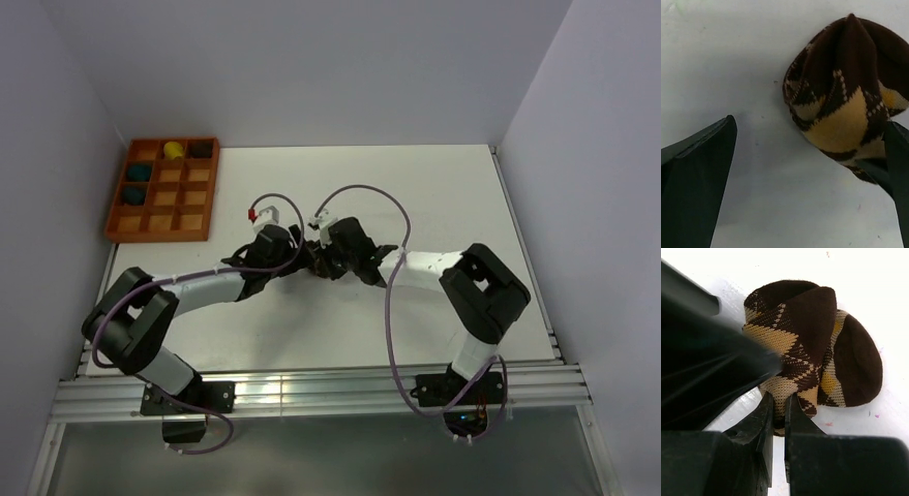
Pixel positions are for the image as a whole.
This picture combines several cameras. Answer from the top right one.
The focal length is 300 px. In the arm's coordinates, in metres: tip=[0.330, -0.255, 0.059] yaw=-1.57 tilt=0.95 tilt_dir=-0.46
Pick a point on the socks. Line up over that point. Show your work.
Socks: at (851, 86)
Where the gripper would land: (792, 120)
Offset right in the picture ≈ 0.021 m
Offset up in the picture ≈ 0.021 m
Picture right, in the arm's axes = (cos(yaw), sin(yaw)) = (cos(-1.57), sin(-1.57)) = (0.001, -1.000)
Picture up, in the arm's axes = (-sin(yaw), cos(yaw)) = (1.000, 0.001)
Move = offset right × picture right + offset up × picture up = 0.021 × (0.001, -1.000) + 0.021 × (1.000, 0.001) = (0.021, -0.021) m
Goal = tip + move = (0.330, -0.255) + (0.021, -0.021) = (0.351, -0.276) m
Length of the move = √(0.021² + (-0.021)²) = 0.030 m
Lined up to begin with (within 0.02 m)? 0.030 ≥ 0.02, so no
